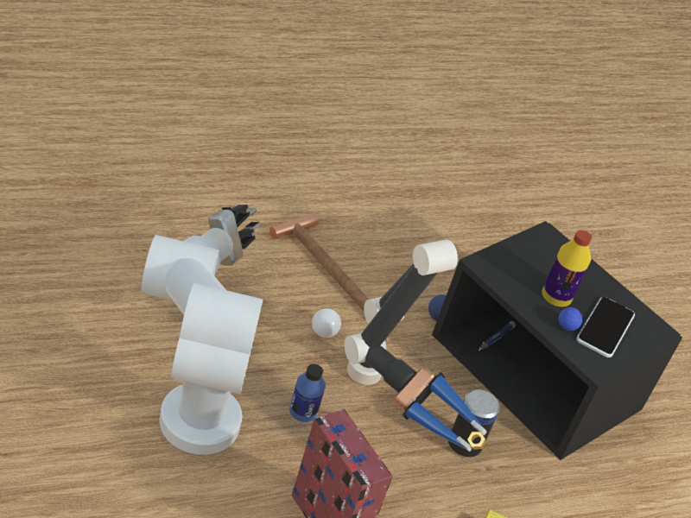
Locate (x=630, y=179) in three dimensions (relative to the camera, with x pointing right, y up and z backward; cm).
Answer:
(70.3, 19.7, -306.3)

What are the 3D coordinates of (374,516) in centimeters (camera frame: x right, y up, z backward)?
(4.7, -41.9, -202.2)

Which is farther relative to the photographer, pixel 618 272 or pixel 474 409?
pixel 618 272

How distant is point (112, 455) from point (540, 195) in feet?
4.180

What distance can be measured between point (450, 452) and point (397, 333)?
0.302 metres

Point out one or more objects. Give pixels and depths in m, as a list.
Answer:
- can [483, 413]: 2.213 m
- ball [570, 319]: 2.259 m

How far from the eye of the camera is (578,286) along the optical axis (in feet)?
7.585

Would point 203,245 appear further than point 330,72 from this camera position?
No

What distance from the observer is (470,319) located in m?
2.546

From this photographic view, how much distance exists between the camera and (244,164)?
9.146 ft

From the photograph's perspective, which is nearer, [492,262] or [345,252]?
[492,262]

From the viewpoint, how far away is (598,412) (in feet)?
7.523

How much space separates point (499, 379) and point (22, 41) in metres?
1.407

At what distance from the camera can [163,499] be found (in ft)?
6.838

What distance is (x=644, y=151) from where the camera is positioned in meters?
3.167

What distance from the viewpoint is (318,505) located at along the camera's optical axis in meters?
2.066

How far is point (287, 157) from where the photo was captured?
2.839 m

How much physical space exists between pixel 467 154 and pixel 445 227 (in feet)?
0.978
